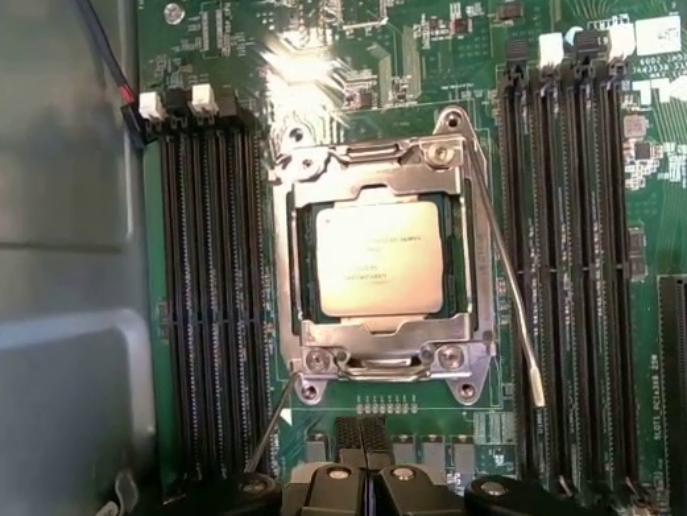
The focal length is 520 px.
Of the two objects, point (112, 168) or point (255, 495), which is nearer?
point (255, 495)

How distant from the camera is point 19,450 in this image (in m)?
0.137

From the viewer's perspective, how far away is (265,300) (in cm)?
19.4

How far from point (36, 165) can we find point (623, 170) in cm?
18.3

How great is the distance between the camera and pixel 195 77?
0.656 feet

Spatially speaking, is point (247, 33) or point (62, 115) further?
point (247, 33)

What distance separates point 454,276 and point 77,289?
125mm

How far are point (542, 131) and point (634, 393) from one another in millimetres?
93

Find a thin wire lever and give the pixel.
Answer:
(517,297)

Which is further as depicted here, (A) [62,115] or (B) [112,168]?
(B) [112,168]

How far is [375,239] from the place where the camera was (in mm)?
180

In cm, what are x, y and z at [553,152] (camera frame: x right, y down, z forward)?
(7.0, -3.5, 17.7)

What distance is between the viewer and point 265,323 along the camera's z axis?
194 millimetres

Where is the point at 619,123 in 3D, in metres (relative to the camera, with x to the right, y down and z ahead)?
(0.090, -0.044, 0.174)

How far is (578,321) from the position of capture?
6.89 inches

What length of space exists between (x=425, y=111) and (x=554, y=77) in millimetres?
42

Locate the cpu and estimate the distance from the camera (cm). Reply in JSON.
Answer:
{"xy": [369, 259], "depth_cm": 18.0}

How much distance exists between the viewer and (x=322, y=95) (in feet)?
0.631

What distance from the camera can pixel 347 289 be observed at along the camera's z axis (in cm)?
18.1
